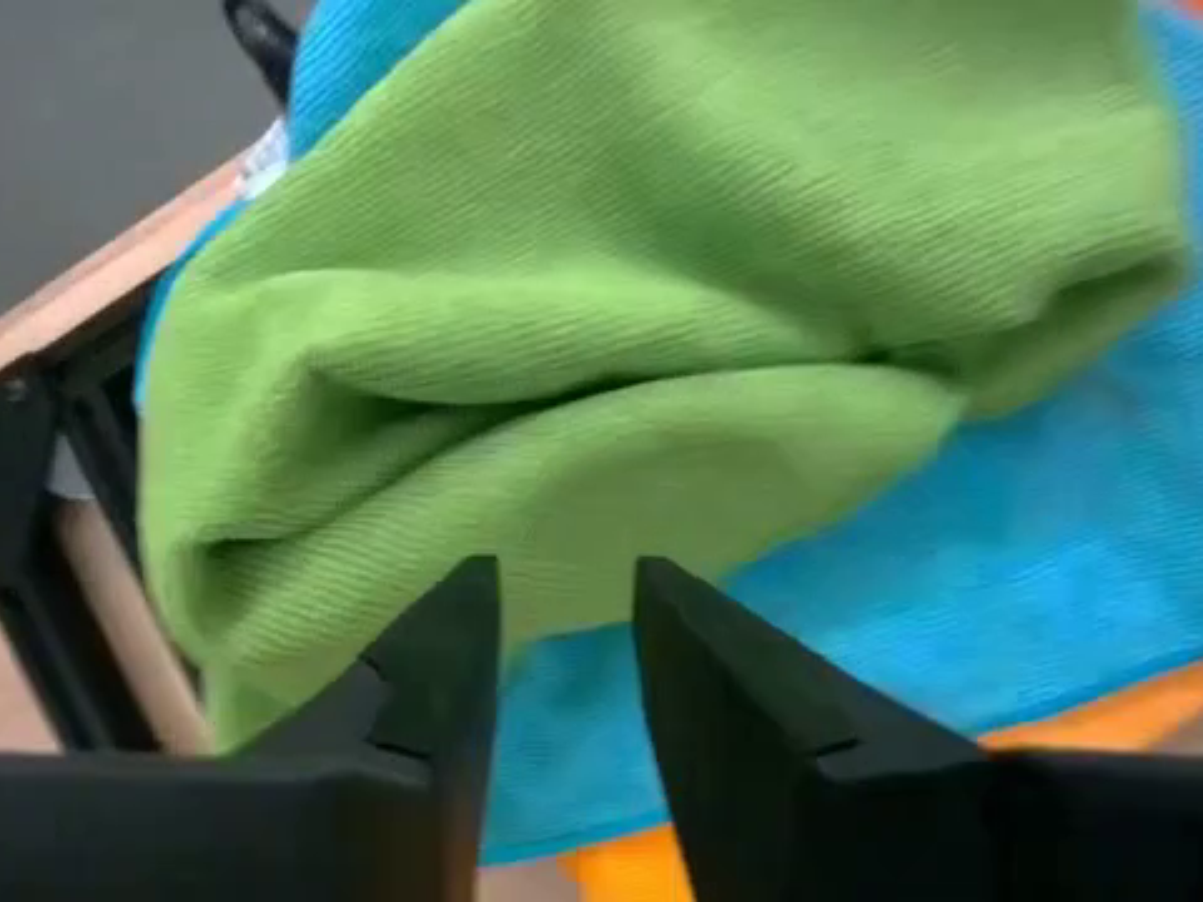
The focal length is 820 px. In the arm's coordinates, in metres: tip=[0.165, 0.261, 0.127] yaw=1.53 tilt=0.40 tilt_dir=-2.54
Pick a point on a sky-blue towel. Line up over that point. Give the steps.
Sky-blue towel: at (1098, 554)
Spot straight below the gripper: (623, 542)
Offset right in the image ≈ 0.106 m
Offset up in the image ≈ -0.008 m
Image right, in the arm's axes = (cos(yaw), sin(yaw)) = (cos(1.53), sin(1.53)) = (0.041, 0.999)
Image up, in the arm's axes = (-sin(yaw), cos(yaw)) = (-0.999, 0.041)
Move = offset right * image right + offset up * image up = 0.106 * (0.041, 0.999) + (-0.008) * (-0.999, 0.041) = (0.012, 0.106) m
Target = tip + move = (0.165, 0.261) + (0.012, 0.106) = (0.177, 0.367) m
Length of the move = sqrt(0.012^2 + 0.106^2) = 0.107 m
Lined up already (within 0.02 m)? 0.107 >= 0.02, so no
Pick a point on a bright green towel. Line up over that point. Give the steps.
Bright green towel: at (647, 304)
Spot straight below the gripper: (623, 542)
Offset right in the image ≈ 0.004 m
Offset up in the image ≈ 0.048 m
Image right, in the arm's axes = (cos(yaw), sin(yaw)) = (cos(1.53), sin(1.53)) = (0.041, 0.999)
Image up, in the arm's axes = (-sin(yaw), cos(yaw)) = (-0.999, 0.041)
Move = offset right * image right + offset up * image up = 0.004 * (0.041, 0.999) + 0.048 * (-0.999, 0.041) = (-0.048, 0.006) m
Target = tip + move = (0.165, 0.261) + (-0.048, 0.006) = (0.117, 0.267) m
Length of the move = sqrt((-0.048)^2 + 0.006^2) = 0.048 m
Lined up already (within 0.02 m)? 0.048 >= 0.02, so no
